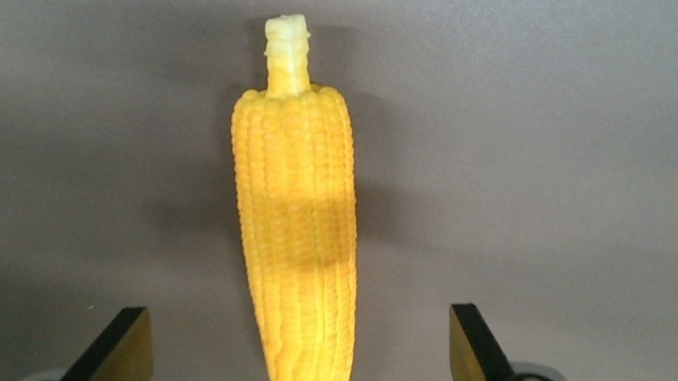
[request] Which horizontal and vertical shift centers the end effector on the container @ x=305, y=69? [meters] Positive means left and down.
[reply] not in the image
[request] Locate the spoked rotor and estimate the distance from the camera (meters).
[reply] no spoked rotor in this image
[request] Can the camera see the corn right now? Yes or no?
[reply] yes
